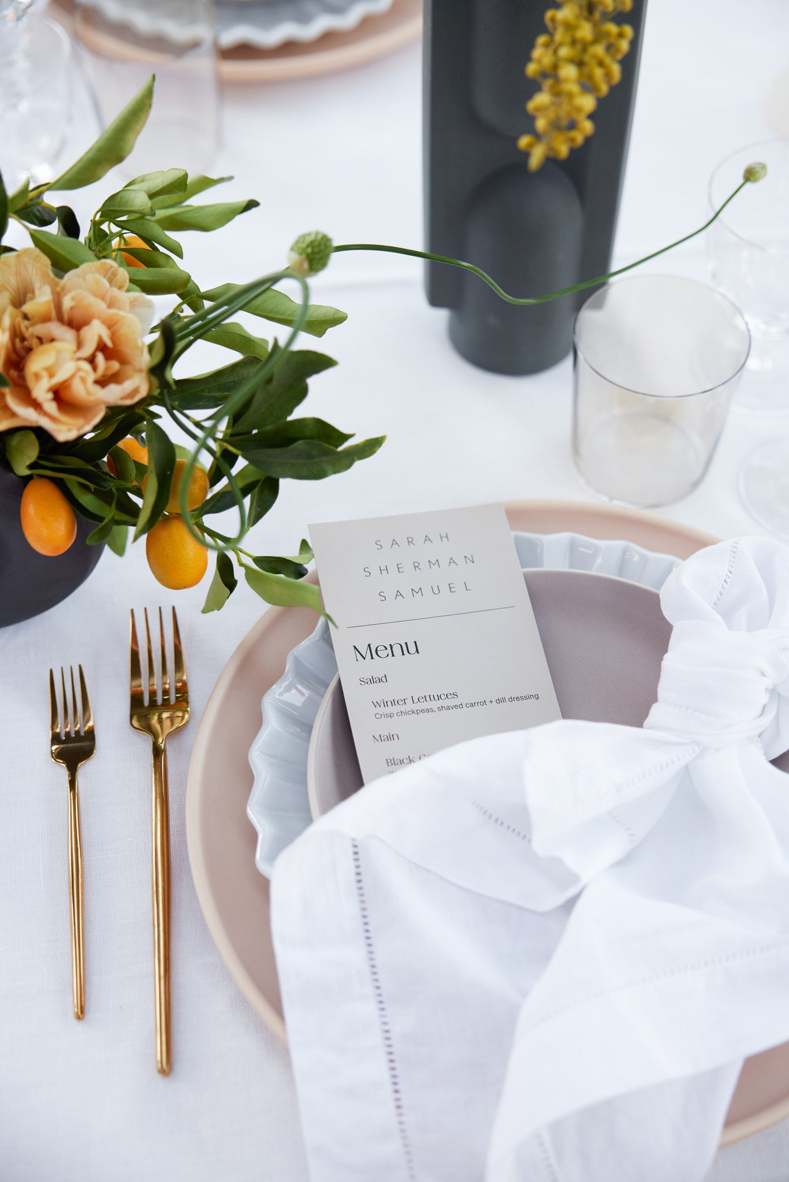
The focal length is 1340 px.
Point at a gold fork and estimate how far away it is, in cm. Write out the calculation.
Pixel: (161, 834)
Edge pixels: (161, 611), (164, 1072)
Apparent size = √((164 − 161)² + (1072 − 611)²) = 461 px
Actual size ≈ 17.6 cm
Depth = focal length × actual size ÷ apparent size = 1340 × 17.6 ÷ 461 = 51.2 cm
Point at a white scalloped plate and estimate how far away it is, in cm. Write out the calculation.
Pixel: (321, 668)
Edge pixels: (246, 810), (633, 544)
Apparent size = √((633 − 246)² + (810 − 544)²) = 470 px
Actual size ≈ 18.0 cm
Depth = focal length × actual size ÷ apparent size = 1340 × 18.0 ÷ 470 = 51.3 cm
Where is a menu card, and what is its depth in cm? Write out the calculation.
Pixel: (431, 632)
Edge pixels: (398, 517), (461, 741)
Apparent size = √((461 − 398)² + (741 − 517)²) = 233 px
Actual size ≈ 9.2 cm
Depth = focal length × actual size ÷ apparent size = 1340 × 9.2 ÷ 233 = 52.9 cm
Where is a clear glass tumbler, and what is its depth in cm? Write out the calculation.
Pixel: (653, 386)
Edge pixels: (627, 502), (677, 278)
Apparent size = √((677 − 627)² + (502 − 278)²) = 230 px
Actual size ≈ 10.8 cm
Depth = focal length × actual size ÷ apparent size = 1340 × 10.8 ÷ 230 = 62.9 cm
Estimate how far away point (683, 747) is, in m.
0.463
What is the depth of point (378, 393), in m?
0.678
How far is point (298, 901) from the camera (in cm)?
44.5
